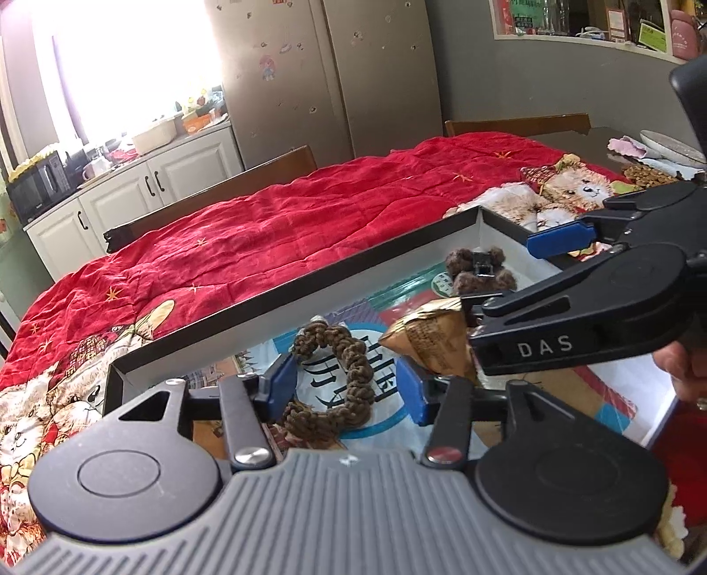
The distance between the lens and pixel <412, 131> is 1355 millimetres.
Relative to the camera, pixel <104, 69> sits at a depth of 1267 millimetres.
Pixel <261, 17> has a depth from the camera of 896 millimetres.
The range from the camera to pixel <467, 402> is 87 millimetres.
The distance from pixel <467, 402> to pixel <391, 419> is 90 millimetres.
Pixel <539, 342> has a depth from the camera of 97 millimetres.
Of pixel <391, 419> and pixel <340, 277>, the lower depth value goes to pixel <391, 419>.
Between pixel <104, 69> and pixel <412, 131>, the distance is 1895 millimetres.
